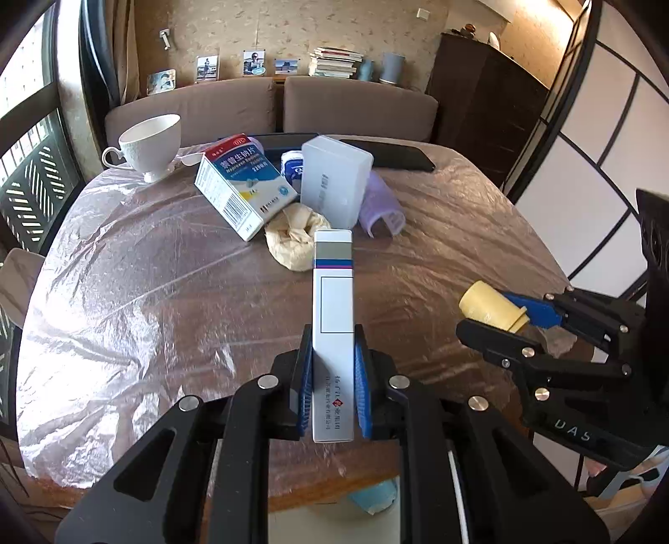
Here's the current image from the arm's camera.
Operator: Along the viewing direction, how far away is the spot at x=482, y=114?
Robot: About 44.3 inches.
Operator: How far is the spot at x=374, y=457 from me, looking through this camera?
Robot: About 4.9 inches.
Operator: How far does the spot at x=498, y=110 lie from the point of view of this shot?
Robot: About 43.5 inches.
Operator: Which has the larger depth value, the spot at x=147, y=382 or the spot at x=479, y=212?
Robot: The spot at x=479, y=212.
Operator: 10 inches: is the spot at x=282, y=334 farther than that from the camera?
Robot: Nope.
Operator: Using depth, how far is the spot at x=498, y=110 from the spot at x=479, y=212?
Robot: About 58.9 inches.
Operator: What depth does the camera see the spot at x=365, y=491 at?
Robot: About 4.3 inches.
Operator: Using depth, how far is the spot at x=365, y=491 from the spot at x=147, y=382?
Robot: About 6.0 inches.
